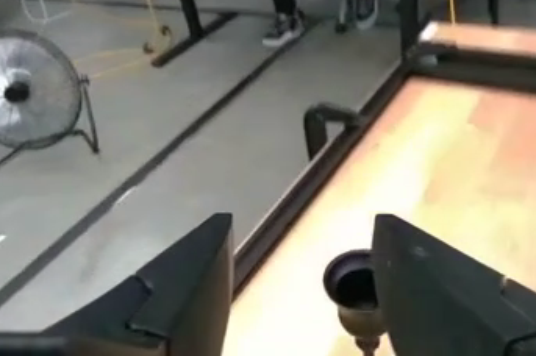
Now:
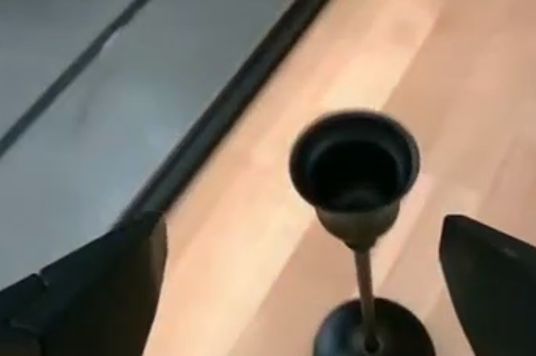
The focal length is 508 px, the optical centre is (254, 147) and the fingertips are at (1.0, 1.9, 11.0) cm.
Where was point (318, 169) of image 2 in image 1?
[340, 287]
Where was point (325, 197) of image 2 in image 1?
[344, 302]
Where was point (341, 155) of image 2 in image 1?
[356, 280]
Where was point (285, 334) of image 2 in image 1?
out of view
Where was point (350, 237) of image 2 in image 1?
[362, 333]
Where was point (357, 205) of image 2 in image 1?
[367, 312]
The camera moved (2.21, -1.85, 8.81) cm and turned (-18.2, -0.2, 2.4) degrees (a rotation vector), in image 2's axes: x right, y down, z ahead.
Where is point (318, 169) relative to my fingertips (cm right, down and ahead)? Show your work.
Match in image 1: (340, 287)
Lens distortion: small
Corrected for the turn = (340, 287) rotated by (18.2, 0.2, -2.4) degrees = (341, 119)
Disparity in y = 119 - 169 = -50 px
Pixels from centre = 119 - 147 = -28 px
Depth = (focal length · move down - pixels from centre · move ahead) / disparity = (508 · (-1.85) - (-28) · 8.81) / (-50) = (-939.8 - (-246.68)) / (-50) = -693.12 / (-50) = 13.9 cm
Right of the camera = (x - centre x) · depth / focal length = (318 - 254) · 13.9 / 508 = 1.8 cm
Down from the camera = (y - centre y) · depth / focal length = (169 - 147) · 13.9 / 508 = 0.6 cm
Offset = (right, down, depth) - fingertips = (1.8, 0.6, 13.9) - (1.0, 1.9, 11.0) = (0.8, -1.3, 2.9) cm
Would the fingertips close on that exact spot? no
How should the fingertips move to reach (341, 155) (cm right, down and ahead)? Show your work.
Match in image 1: (356, 280)
Lens distortion: small
Corrected for the turn = (356, 280) rotated by (18.2, 0.2, -2.4) degrees = (357, 111)
Disparity in y = 111 - 155 = -44 px
Pixels from centre = 111 - 147 = -36 px
Depth = (focal length · move down - pixels from centre · move ahead) / disparity = (508 · (-1.85) - (-36) · 8.81) / (-44) = (-939.8 - (-317.16)) / (-44) = -622.64 / (-44) = 14.2 cm
Right of the camera = (x - centre x) · depth / focal length = (341 - 254) · 14.2 / 508 = 2.4 cm
Down from the camera = (y - centre y) · depth / focal length = (155 - 147) · 14.2 / 508 = 0.2 cm
Offset = (right, down, depth) - fingertips = (2.4, 0.2, 14.2) - (1.0, 1.9, 11.0) = (1.4, -1.7, 3.2) cm
Would the fingertips close on that exact spot? no
